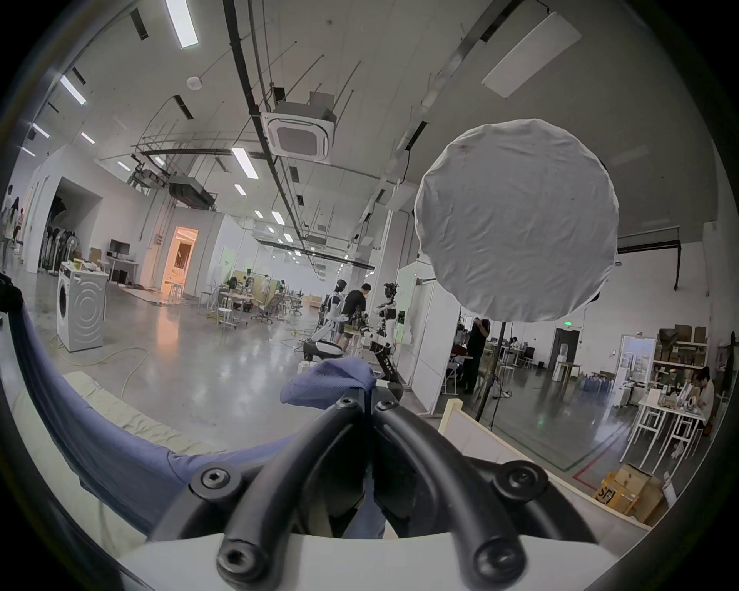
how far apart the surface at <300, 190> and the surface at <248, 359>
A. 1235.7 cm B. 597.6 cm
B
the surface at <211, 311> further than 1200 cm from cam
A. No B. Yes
A
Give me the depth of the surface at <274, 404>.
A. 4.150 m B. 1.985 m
B
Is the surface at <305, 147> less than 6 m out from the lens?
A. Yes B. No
A
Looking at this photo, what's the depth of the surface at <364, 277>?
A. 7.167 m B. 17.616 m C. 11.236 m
A
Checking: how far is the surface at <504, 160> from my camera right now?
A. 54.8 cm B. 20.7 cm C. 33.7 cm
A
